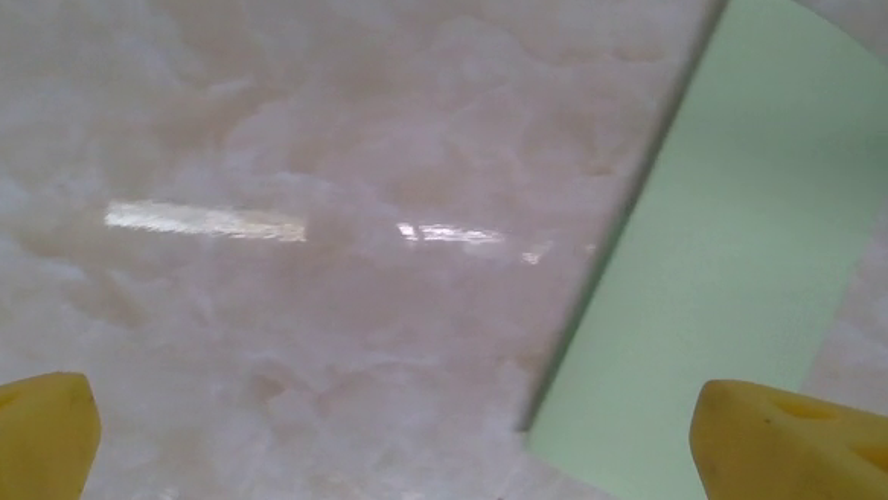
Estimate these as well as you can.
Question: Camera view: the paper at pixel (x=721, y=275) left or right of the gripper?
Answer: I'd say right.

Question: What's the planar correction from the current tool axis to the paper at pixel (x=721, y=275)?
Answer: It's 12.5 cm right and 5.9 cm down in the gripper's frame.

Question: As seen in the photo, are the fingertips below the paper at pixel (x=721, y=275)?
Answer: Yes.

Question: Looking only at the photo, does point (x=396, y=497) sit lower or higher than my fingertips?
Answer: In the photo, point (x=396, y=497) appears lower than the fingertips.

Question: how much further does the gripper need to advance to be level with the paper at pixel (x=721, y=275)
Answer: 12.3 cm from the fingertips.

